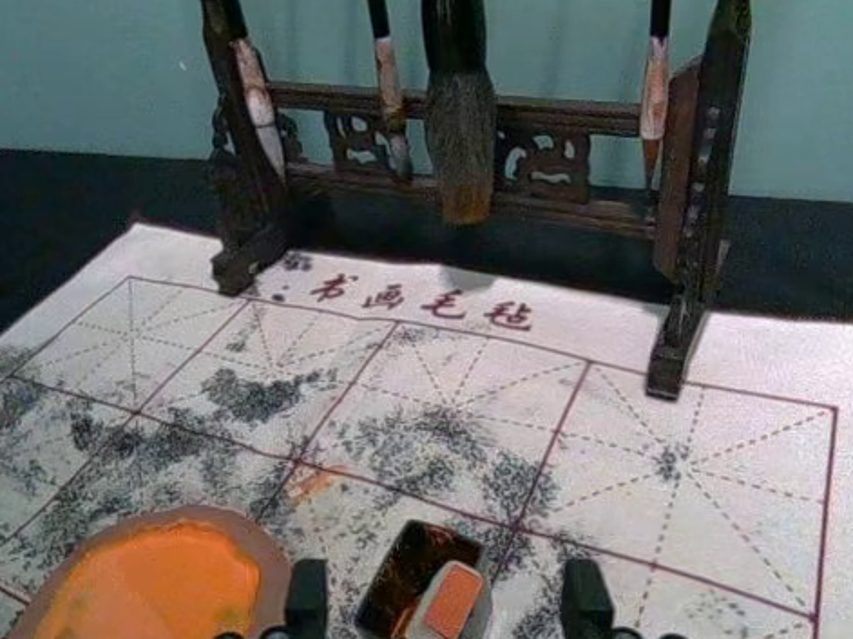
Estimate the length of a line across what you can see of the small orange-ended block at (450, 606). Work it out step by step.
Physical size ≈ 1.7 cm
Edge pixels: (438, 632), (470, 568)
Size in the image = √((470 - 438)² + (632 - 568)²) = 72 px
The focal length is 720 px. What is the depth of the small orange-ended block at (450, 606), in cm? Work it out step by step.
Depth = focal length · physical size / size in the image = 720 · 1.7 / 72 = 17.0 cm
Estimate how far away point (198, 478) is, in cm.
31.3
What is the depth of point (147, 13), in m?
0.523
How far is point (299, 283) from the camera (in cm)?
41.8
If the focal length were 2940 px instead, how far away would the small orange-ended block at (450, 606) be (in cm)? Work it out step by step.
Depth = focal length · physical size / size in the image = 2940 · 1.7 / 72 = 69.4 cm
